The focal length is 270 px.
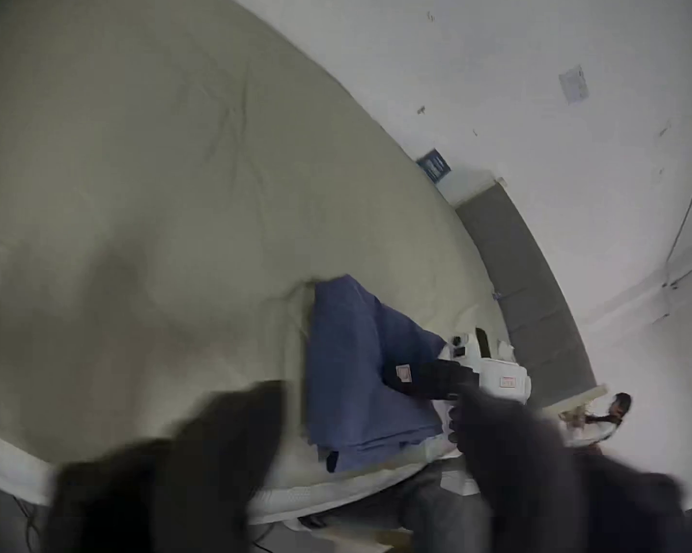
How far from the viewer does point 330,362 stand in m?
0.23

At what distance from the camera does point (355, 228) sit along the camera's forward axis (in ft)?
1.42

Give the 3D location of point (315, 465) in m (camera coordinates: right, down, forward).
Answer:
(-0.030, 0.163, 0.200)

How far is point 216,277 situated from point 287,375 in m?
0.10

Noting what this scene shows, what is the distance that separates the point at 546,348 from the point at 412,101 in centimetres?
116.5

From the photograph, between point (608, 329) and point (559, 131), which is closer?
point (559, 131)

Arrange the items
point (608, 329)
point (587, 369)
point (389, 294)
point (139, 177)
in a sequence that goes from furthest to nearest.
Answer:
1. point (608, 329)
2. point (587, 369)
3. point (389, 294)
4. point (139, 177)

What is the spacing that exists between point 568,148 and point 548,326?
1126mm

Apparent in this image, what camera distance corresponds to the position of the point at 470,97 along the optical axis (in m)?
0.98

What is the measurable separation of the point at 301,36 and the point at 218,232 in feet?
3.31

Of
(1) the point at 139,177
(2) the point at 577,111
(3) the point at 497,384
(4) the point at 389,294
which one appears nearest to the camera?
(1) the point at 139,177

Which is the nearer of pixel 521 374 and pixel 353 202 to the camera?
pixel 521 374

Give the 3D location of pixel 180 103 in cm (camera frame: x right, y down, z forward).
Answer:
(-20.1, -20.0, 24.5)

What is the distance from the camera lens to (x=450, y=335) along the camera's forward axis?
0.56m

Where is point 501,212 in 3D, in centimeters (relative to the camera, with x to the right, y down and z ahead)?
(77.7, -32.5, 120.0)

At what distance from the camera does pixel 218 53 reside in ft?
1.10

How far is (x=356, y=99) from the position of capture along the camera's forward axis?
1004 mm

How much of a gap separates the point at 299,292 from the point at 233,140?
0.672ft

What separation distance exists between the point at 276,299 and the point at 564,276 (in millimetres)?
3162

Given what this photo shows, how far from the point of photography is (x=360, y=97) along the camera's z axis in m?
1.00

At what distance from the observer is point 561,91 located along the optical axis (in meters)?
0.86

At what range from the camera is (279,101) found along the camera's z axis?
428 millimetres
